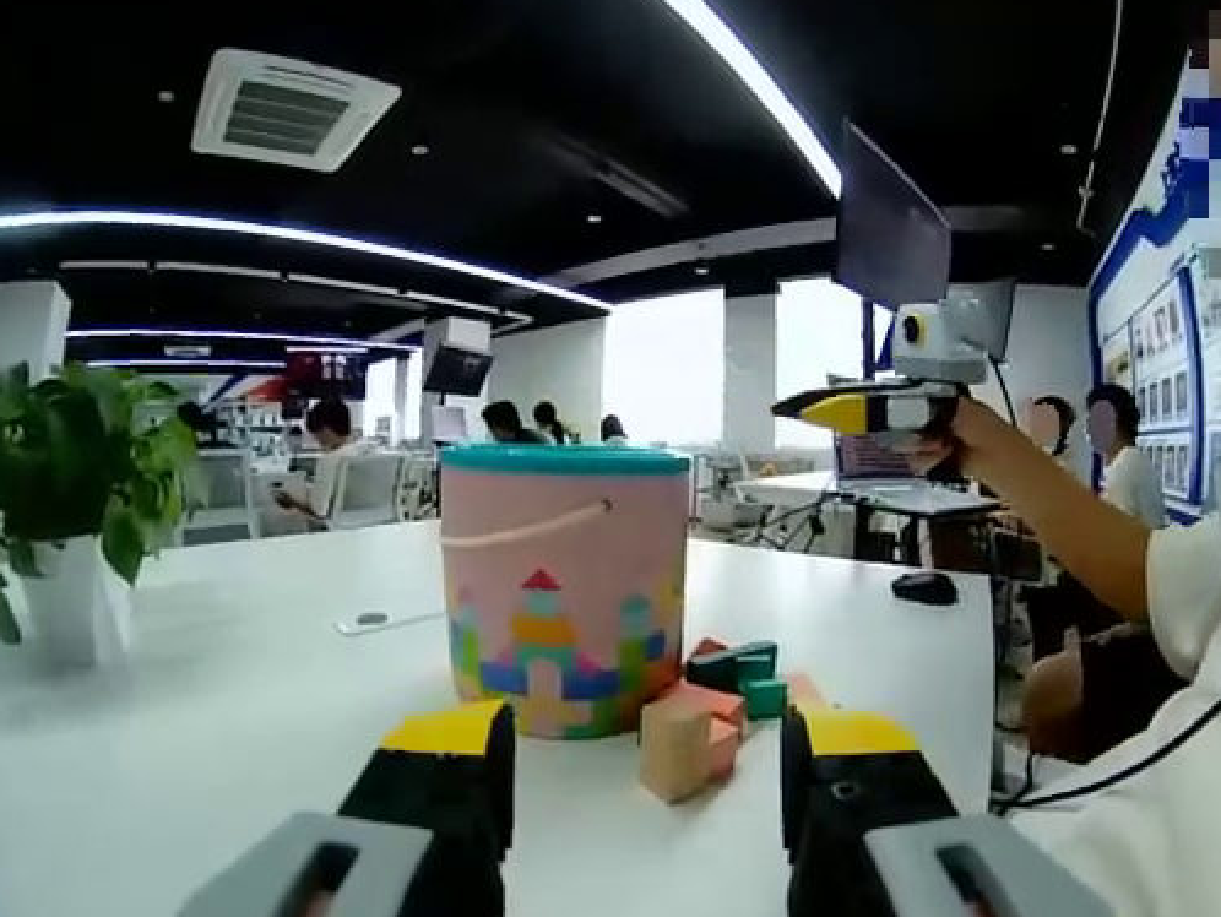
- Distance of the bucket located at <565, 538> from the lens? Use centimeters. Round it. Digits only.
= 32
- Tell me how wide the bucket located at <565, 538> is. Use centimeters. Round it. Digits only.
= 17
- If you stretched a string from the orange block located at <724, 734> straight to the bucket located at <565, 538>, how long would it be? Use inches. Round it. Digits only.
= 6
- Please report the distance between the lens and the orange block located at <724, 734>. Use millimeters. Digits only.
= 294
